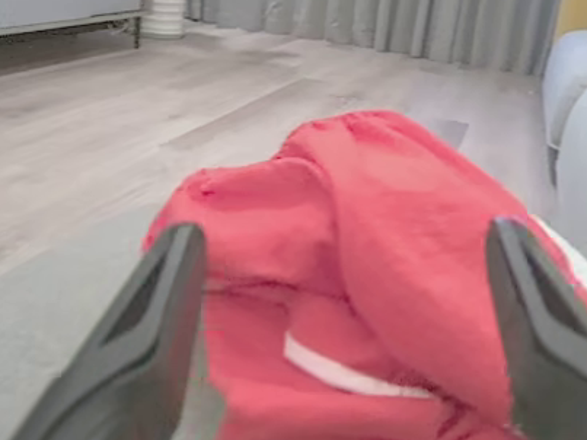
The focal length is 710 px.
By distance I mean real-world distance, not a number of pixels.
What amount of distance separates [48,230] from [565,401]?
1.345 meters

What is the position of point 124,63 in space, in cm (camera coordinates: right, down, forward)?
(-64.7, -60.6, 277.0)

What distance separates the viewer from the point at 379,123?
364mm

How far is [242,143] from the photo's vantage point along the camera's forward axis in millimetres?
1947

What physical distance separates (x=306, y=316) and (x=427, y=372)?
0.057m

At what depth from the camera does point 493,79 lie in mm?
3297

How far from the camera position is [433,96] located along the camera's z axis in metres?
2.828

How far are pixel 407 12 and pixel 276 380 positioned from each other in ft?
12.124

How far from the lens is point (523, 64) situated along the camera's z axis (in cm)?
362.8

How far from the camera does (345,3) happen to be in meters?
3.822

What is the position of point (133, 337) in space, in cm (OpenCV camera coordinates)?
(-1.8, 1.3, 8.1)

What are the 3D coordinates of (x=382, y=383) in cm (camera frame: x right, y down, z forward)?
(3.6, 6.5, 28.6)

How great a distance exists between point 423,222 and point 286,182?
62 mm

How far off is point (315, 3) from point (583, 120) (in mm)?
2706

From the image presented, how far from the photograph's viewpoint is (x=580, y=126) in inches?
53.61

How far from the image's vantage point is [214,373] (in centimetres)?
28.5

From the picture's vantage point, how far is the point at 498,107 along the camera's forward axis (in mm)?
2739
